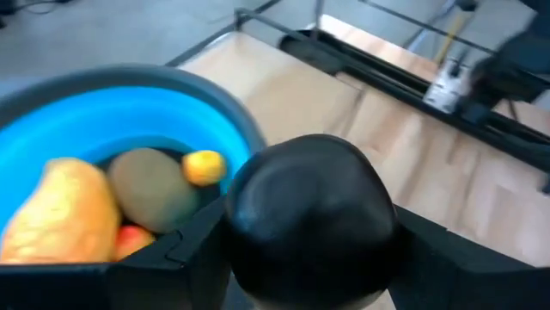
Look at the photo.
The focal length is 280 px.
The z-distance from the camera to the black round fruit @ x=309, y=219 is 7.2 cm.
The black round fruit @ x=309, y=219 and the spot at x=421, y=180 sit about 45.0 cm from each other.
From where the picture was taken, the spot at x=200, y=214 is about 8.5 cm away.
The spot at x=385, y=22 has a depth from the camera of 229.5 cm.
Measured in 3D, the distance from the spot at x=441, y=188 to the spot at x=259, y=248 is 46.7 cm.
